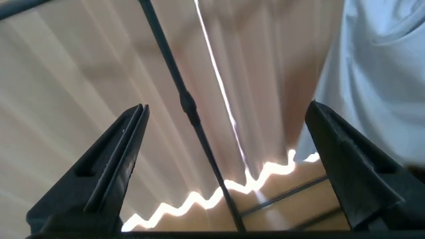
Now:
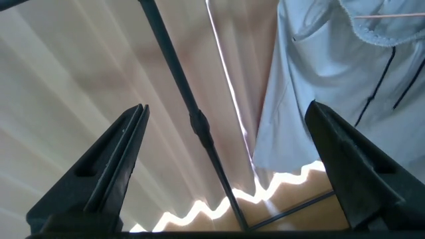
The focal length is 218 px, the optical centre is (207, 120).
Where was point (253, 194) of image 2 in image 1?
[244, 185]
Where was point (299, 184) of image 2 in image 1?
[286, 175]
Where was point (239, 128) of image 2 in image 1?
[228, 119]
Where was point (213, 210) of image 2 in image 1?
[207, 199]
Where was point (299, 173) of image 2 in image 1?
[286, 163]
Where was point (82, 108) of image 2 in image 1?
[86, 97]
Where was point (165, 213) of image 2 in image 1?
[161, 203]
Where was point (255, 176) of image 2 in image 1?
[246, 168]
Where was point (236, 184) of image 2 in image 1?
[228, 176]
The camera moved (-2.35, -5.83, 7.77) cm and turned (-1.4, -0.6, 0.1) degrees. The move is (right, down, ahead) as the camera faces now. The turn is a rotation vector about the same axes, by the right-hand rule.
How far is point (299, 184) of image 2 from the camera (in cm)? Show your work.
Match in image 1: (286, 175)
Lens distortion: small
With the camera's turn undone = (286, 175) rotated by (1.4, 0.6, -0.1) degrees = (288, 169)
Parallax in y = 169 - 184 = -15 px
Pixels from centre = 169 - 120 = 49 px
Depth = (focal length * move down - pixels from centre * move ahead) / parallax = (218 * (-5.83) - 49 * 7.77) / (-15) = (-1270.94 - 380.73) / (-15) = -1651.67 / (-15) = 110.1 cm
